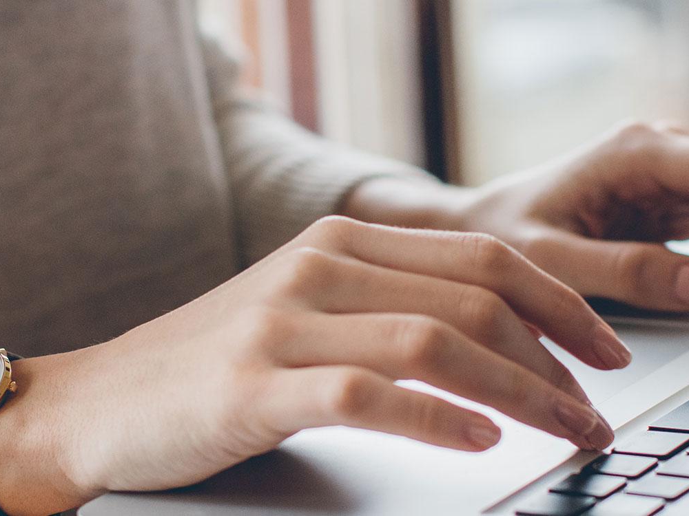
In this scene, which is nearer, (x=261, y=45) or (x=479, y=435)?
(x=479, y=435)

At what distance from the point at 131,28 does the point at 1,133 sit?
0.11 meters

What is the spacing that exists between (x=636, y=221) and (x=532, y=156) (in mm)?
2025

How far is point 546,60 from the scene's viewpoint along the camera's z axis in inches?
109

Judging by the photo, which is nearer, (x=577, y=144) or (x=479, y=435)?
(x=479, y=435)

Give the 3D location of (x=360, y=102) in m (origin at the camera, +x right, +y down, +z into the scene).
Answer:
(0.02, -0.24, 2.09)

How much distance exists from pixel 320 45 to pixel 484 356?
1.64 m

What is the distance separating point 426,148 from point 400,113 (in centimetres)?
11

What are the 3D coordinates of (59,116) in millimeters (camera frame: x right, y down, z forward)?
(-167, -83, 789)

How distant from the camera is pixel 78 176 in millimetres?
803

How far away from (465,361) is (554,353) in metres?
0.16

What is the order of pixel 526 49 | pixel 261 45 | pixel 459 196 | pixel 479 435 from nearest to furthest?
pixel 479 435 → pixel 459 196 → pixel 261 45 → pixel 526 49

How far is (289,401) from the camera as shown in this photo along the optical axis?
0.40 m

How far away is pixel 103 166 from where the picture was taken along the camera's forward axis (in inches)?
32.1

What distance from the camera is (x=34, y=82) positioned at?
2.54ft

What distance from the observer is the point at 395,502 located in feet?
1.33

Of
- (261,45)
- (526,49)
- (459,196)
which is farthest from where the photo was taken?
(526,49)

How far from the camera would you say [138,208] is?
832 mm

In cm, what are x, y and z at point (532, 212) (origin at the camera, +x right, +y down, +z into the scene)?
(10, -2, 71)

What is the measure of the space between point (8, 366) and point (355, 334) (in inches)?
5.5

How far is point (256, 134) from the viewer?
3.06 feet

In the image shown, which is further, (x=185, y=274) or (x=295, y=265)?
(x=185, y=274)

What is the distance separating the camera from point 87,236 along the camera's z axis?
0.81 meters
